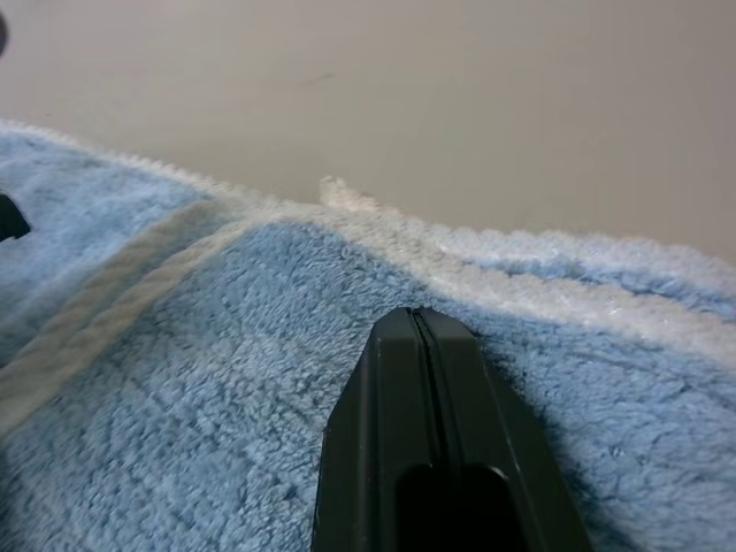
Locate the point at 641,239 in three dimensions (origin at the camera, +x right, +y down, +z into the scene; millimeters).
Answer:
(72, -9, 117)

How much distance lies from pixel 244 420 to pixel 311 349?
1.9cm

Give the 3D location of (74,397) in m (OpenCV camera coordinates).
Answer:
(-0.061, 0.026, 0.096)

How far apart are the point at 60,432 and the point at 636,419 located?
0.107m

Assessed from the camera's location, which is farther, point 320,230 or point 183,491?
point 320,230

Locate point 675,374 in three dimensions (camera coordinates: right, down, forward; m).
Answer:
(0.051, 0.016, 0.073)

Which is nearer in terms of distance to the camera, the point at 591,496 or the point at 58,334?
the point at 591,496

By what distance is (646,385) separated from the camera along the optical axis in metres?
0.073

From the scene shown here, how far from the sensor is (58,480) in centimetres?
8.6

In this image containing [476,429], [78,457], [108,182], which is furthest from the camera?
[108,182]

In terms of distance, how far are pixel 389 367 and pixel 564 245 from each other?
1.94 inches

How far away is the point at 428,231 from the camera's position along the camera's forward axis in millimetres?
110

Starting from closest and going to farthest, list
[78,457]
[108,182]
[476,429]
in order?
[476,429], [78,457], [108,182]

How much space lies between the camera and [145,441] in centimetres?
8.7

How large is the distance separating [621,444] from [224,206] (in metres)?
0.109

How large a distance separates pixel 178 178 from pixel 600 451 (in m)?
0.136

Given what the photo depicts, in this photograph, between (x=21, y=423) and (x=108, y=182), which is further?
(x=108, y=182)

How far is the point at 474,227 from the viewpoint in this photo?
0.130 m

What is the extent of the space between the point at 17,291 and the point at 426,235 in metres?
0.114

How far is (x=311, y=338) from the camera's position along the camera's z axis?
0.096m

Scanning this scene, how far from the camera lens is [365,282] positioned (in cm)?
10.1

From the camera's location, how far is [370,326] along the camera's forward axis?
0.312 ft

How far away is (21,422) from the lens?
0.095m
